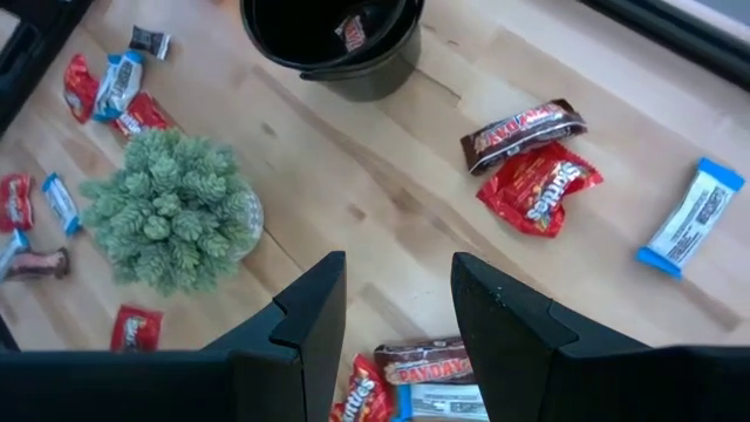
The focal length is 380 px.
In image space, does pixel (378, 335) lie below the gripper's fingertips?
Yes
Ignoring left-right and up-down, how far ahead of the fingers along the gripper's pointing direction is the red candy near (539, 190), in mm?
Approx. 206 mm
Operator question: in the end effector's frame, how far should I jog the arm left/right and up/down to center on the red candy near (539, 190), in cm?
Right by 12.8 cm; down by 4.2 cm
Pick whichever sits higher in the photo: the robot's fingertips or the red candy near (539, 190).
The red candy near (539, 190)
